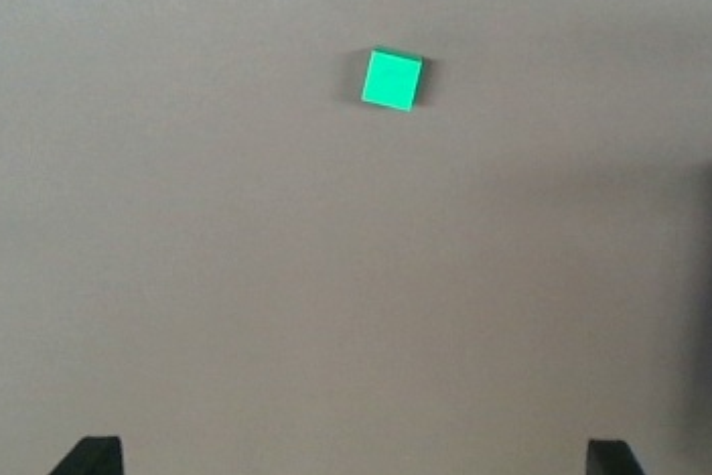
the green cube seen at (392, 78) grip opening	3.5cm
